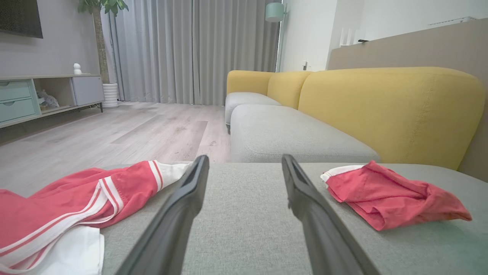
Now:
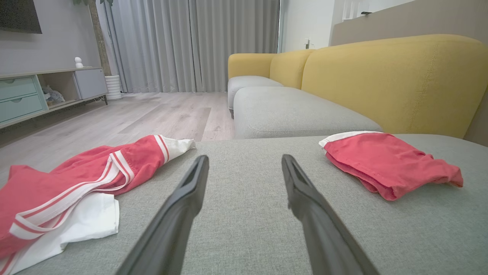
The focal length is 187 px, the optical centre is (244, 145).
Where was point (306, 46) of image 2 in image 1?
[304, 67]
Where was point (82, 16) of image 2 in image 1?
[86, 24]
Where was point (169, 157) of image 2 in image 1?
[162, 185]
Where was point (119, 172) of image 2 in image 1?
[107, 201]
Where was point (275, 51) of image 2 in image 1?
[273, 70]
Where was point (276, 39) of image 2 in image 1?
[275, 59]
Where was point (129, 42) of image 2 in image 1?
[130, 52]
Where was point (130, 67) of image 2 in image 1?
[129, 76]
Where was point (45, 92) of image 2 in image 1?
[39, 96]
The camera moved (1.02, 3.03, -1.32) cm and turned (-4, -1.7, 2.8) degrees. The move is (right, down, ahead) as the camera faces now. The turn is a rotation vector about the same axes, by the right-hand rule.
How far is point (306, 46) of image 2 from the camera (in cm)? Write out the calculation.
Same point in image 1: (304, 67)
Lens distortion: small
Corrected for the turn = (304, 67) rotated by (4, 1.7, -2.8) degrees = (308, 47)
Parallax in x = 308 - 306 = 2 px, too small to triangulate
Estimated depth ≈ 220.1 cm
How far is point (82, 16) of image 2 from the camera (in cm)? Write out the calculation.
Same point in image 1: (86, 24)
Lens distortion: too large to triangulate
Estimated depth ≈ 245.1 cm
